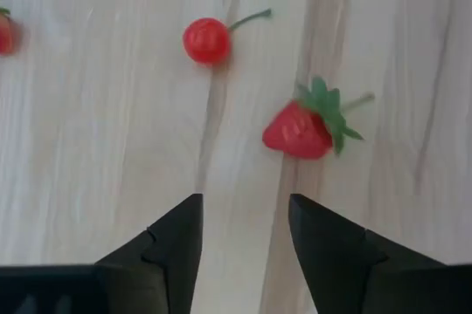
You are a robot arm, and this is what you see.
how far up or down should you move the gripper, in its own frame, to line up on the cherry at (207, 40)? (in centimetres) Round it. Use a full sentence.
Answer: The TCP, moving up or down in gripper coordinates to center on the cherry at (207, 40), needs to go 6 cm up.
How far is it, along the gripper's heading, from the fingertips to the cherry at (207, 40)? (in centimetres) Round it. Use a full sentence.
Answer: Only counting the approach direction, the cherry at (207, 40) is forward of the fingertip plane by 6 cm.
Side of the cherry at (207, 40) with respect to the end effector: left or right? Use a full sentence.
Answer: To center on the cherry at (207, 40), the arm must translate left.
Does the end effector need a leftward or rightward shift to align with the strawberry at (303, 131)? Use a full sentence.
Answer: Relative to the end effector, the strawberry at (303, 131) falls on the right.
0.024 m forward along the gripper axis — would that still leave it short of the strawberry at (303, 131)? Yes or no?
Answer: Yes.
